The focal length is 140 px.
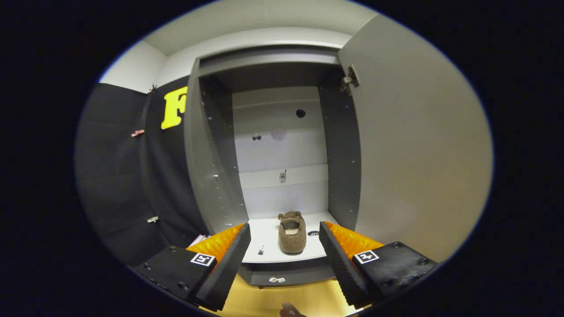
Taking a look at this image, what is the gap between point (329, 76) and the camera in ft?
1.12

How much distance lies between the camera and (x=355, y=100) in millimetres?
254

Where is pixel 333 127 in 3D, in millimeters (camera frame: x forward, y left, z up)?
(420, -150, 134)

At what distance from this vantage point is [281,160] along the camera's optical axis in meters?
0.53

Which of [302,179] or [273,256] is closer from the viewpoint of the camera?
[273,256]

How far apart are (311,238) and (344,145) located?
33.3 cm

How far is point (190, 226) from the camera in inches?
26.74

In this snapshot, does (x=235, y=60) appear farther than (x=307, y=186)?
No

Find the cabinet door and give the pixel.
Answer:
(418, 149)

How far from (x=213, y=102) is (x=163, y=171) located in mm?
673

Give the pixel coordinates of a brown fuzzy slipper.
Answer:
(291, 233)

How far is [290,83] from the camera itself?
0.43 meters

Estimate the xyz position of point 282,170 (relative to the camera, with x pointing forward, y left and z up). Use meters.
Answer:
(0.532, 0.011, -0.024)

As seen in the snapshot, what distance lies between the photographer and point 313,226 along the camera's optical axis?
1.524 ft

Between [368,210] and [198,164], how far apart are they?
371 mm

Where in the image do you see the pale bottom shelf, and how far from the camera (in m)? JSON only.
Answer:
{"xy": [268, 237], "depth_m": 0.411}

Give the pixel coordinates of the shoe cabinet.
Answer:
[286, 275]

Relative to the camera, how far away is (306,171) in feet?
1.76

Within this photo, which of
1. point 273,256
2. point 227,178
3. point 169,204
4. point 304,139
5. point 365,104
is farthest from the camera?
point 169,204

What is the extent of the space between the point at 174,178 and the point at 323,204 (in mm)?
809

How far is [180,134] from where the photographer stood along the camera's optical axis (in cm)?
64.4
